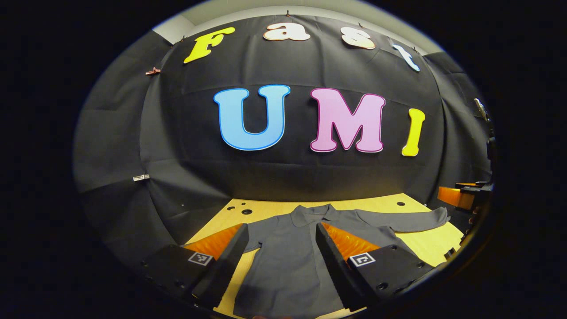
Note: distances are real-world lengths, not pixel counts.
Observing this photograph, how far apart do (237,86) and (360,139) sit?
0.60 metres

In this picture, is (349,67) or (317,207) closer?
(349,67)

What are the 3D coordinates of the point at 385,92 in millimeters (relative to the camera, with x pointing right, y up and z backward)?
(481, 378, -458)

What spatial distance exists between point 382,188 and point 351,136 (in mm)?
407

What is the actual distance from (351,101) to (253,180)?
61.9cm

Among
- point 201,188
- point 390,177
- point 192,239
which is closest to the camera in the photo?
point 192,239

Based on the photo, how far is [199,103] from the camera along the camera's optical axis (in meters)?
0.54

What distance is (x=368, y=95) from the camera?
477mm

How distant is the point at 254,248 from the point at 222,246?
37.7 centimetres

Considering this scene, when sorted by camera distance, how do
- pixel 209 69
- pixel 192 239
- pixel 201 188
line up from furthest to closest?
pixel 201 188, pixel 209 69, pixel 192 239

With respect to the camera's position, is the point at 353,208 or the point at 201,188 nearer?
the point at 353,208

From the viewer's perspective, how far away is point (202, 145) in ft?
2.04

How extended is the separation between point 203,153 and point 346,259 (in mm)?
734

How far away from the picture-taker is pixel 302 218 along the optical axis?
0.58 meters

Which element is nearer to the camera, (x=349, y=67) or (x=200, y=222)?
(x=349, y=67)

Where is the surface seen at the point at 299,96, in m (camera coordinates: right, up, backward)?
(0.064, 0.307, -0.520)

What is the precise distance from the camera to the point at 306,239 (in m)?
0.43

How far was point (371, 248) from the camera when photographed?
8.2 centimetres

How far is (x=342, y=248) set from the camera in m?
0.10

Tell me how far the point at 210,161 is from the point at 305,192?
51.3 centimetres

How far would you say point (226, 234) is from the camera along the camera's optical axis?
4.82 inches

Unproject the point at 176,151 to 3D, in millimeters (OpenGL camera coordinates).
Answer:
(-597, 72, -632)

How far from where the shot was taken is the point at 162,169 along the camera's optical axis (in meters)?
0.56
